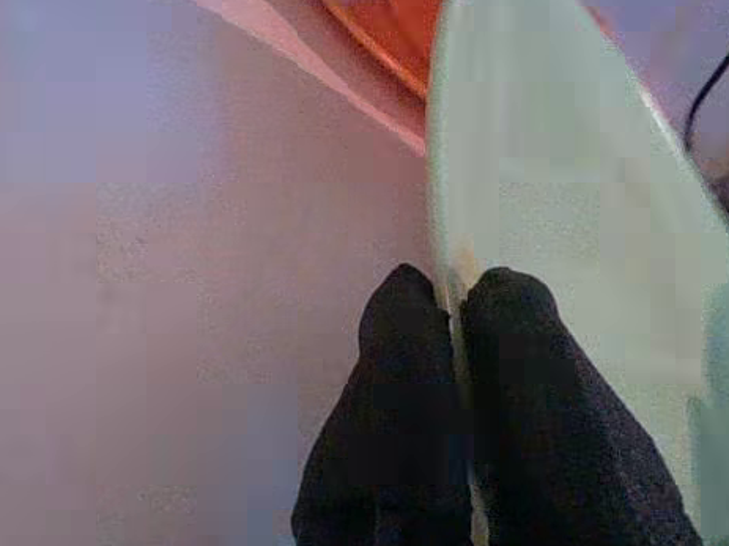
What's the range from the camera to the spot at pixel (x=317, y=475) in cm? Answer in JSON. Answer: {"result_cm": 6.6}
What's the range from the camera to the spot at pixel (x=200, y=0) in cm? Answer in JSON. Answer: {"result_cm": 22.3}
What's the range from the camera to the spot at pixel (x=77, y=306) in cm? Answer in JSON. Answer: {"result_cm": 12.5}
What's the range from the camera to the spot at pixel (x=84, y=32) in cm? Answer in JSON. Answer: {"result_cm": 17.5}
